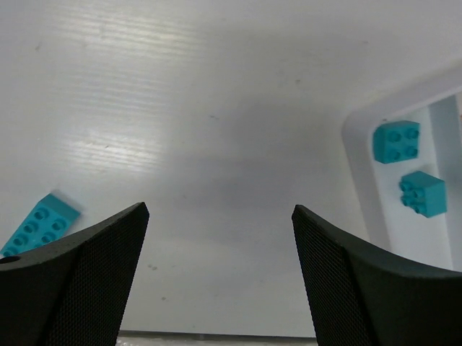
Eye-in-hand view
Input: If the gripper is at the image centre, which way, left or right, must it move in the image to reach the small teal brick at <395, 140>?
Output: Right
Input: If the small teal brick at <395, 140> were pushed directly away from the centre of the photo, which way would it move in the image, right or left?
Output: Right
